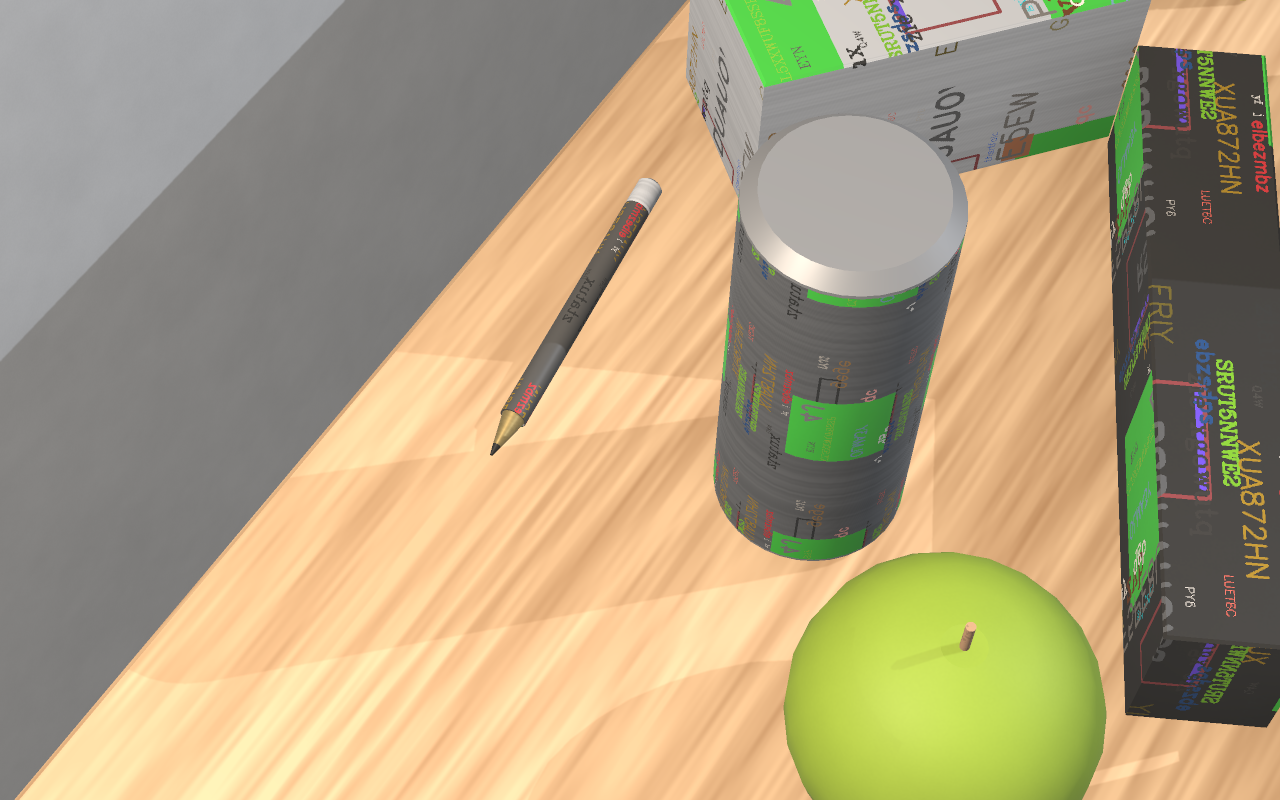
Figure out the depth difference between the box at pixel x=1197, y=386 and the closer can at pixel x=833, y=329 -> About 76 mm
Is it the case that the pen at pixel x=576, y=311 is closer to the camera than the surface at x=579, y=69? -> Yes
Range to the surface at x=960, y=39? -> About 619 mm
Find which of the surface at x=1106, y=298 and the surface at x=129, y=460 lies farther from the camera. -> The surface at x=129, y=460
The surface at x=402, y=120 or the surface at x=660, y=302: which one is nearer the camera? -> The surface at x=660, y=302
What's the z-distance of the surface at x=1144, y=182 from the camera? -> About 616 mm
